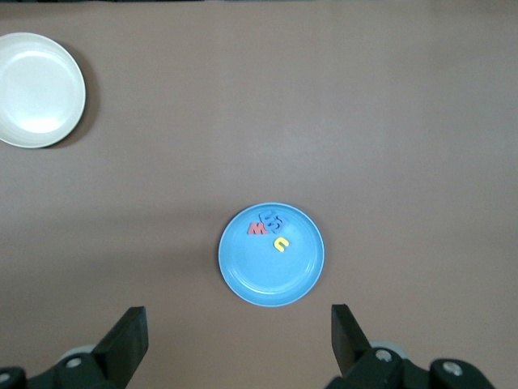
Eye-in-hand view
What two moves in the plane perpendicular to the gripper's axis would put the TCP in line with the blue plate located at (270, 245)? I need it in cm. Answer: right: 3.4, then down: 8.6
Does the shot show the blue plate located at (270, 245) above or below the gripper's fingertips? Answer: above
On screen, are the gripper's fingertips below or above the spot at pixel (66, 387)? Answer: above
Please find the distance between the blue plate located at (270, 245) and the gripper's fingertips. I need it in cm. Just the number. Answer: 44.2
